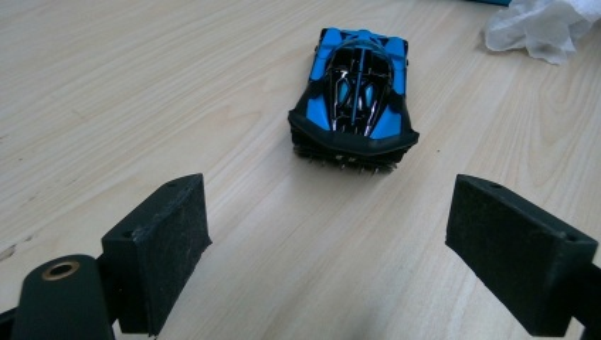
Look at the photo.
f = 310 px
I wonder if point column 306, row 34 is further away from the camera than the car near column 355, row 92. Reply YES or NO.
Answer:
YES
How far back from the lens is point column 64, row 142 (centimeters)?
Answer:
approximately 19.0 centimeters
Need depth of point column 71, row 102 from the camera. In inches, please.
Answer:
approximately 8.4 inches
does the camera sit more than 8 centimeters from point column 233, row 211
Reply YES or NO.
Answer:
YES
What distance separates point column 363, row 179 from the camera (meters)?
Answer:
approximately 0.179 meters
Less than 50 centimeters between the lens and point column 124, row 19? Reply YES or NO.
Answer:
YES
